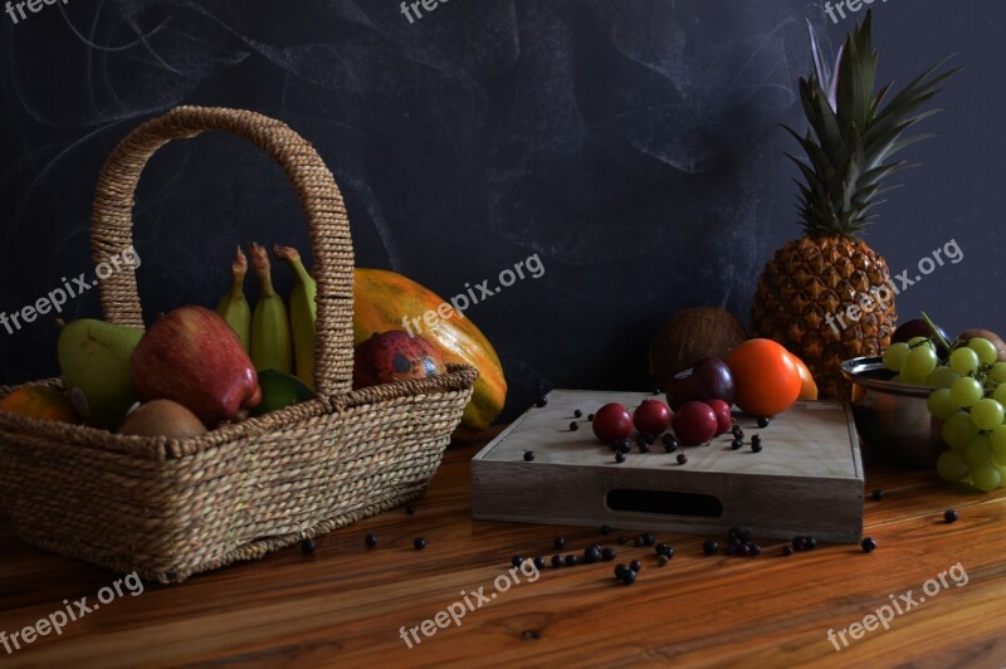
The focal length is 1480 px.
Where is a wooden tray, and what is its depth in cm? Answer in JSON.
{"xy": [668, 488], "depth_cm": 104.9}
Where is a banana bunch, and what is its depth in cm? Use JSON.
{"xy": [301, 313], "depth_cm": 120.5}
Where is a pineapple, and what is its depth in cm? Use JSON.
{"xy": [839, 215], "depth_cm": 137.4}
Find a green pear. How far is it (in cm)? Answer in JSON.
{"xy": [98, 369], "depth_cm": 100.8}
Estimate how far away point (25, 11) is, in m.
1.159
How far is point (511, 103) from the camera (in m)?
1.359
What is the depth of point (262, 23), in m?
1.238
